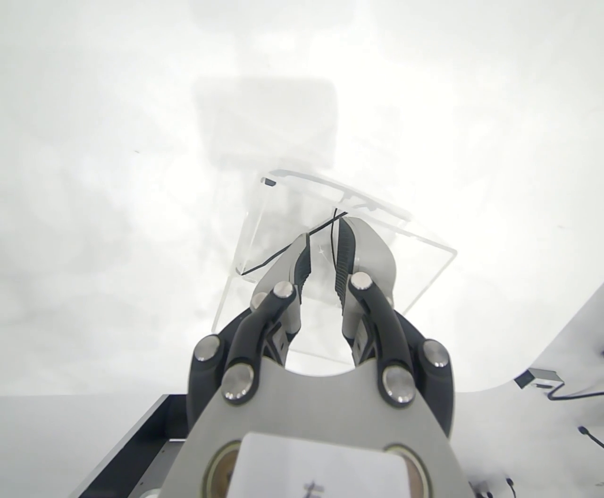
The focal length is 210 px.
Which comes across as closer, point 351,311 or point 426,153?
point 351,311

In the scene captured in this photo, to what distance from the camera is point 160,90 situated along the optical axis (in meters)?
0.098

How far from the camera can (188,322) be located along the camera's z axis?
0.558ft

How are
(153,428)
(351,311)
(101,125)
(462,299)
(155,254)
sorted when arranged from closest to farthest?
(351,311) < (101,125) < (155,254) < (462,299) < (153,428)

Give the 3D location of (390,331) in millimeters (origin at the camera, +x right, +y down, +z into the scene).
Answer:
(23, 32, 69)

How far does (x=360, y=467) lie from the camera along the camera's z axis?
4.5 cm

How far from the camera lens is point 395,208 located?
5.15 inches

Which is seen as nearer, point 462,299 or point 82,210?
point 82,210

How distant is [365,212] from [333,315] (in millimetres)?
93

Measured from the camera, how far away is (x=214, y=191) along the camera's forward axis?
4.76 inches

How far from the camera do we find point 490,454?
75.69 inches

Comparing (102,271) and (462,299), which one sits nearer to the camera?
(102,271)

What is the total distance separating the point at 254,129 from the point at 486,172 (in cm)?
13.3

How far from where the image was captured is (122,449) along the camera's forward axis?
1.310ft

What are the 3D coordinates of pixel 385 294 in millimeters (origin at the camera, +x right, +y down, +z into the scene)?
(28, 26, 89)

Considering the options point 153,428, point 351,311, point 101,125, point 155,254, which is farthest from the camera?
point 153,428

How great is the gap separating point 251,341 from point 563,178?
191 mm

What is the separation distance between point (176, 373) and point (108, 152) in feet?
0.656

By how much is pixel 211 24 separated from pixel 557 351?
2.082m

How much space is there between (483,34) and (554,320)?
0.239 meters

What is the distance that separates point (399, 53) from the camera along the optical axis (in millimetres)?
95

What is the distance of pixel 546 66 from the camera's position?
9.9 cm

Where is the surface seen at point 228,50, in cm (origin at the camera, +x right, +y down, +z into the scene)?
(-4.0, -8.0, 9.2)
